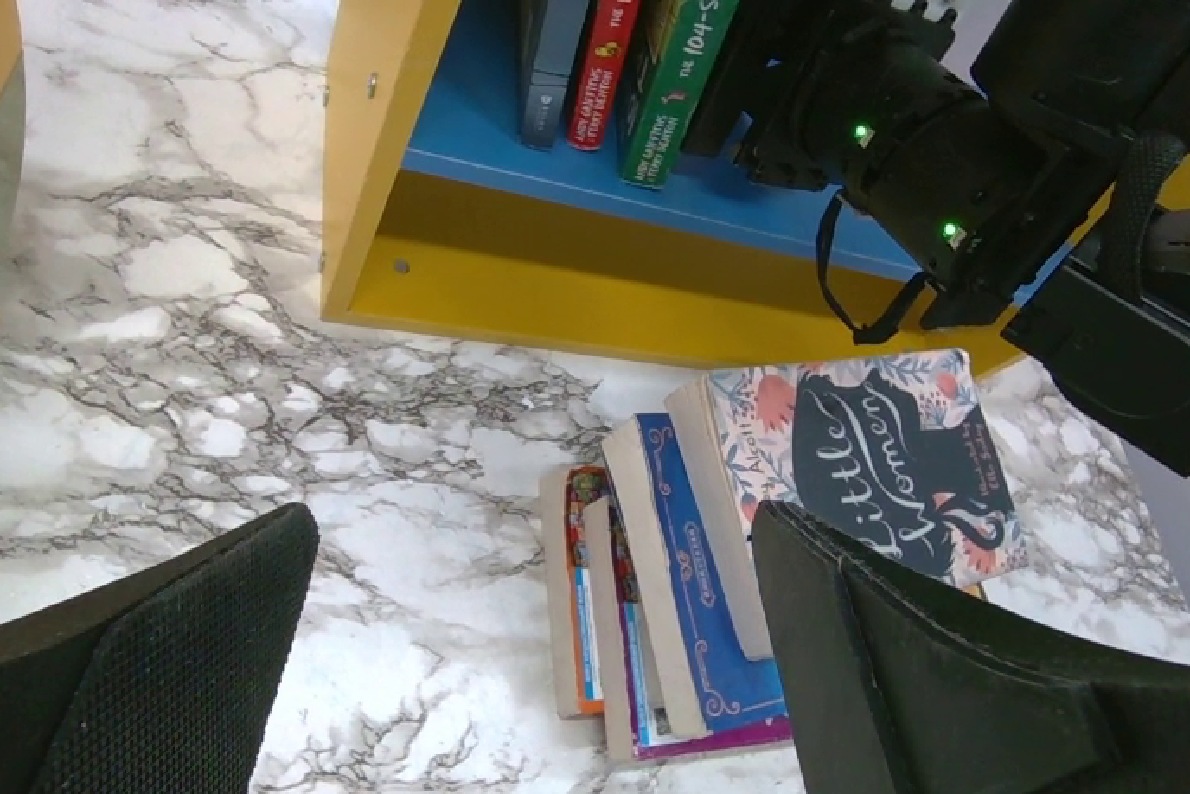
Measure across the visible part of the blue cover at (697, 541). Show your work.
Real size ≈ 14.3 cm
Opposite edges: (663, 416), (748, 723)
Size in the image = sqrt((748 - 663)^2 + (723 - 416)^2) = 319 px
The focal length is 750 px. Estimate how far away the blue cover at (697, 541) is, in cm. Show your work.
Distance = focal length * real size / size in the image = 750 * 14.3 / 319 = 33.6 cm
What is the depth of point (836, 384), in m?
0.382
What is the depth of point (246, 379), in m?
0.386
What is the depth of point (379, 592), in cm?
37.4
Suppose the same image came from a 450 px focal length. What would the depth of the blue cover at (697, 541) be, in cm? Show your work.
Distance = focal length * real size / size in the image = 450 * 14.3 / 319 = 20.2 cm
